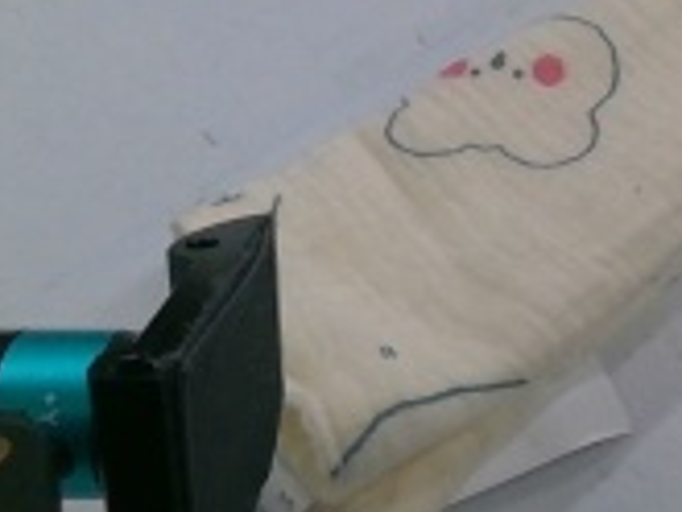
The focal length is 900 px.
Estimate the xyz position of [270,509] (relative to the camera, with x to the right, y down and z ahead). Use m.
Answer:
(-0.012, 0.047, 0.168)

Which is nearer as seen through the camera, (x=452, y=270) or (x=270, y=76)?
(x=452, y=270)

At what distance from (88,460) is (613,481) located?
5.17 inches

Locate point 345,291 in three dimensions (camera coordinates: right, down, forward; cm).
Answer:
(0.1, 0.7, 17.5)

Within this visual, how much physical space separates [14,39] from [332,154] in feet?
0.363

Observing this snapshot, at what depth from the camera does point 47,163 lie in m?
0.228

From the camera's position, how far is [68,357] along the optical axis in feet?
0.235

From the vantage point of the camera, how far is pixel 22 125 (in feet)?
0.773

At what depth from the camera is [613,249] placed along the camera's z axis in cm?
17.5

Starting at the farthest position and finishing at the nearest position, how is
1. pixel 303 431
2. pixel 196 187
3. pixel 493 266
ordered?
pixel 196 187 > pixel 493 266 > pixel 303 431

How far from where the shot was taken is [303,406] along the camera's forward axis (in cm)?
15.3

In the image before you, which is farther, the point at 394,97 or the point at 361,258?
the point at 394,97

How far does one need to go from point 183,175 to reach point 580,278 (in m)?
0.103

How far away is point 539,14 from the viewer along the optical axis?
253mm

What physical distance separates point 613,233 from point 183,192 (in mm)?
103

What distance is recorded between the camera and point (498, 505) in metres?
0.173

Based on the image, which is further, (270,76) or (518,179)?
(270,76)

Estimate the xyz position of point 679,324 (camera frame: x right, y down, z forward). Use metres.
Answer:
(0.076, 0.015, 0.194)

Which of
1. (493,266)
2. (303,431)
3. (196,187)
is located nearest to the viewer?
(303,431)

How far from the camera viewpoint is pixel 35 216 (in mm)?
219

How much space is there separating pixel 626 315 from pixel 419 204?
48 millimetres

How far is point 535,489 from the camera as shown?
0.174 metres

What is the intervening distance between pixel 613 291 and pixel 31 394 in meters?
0.128
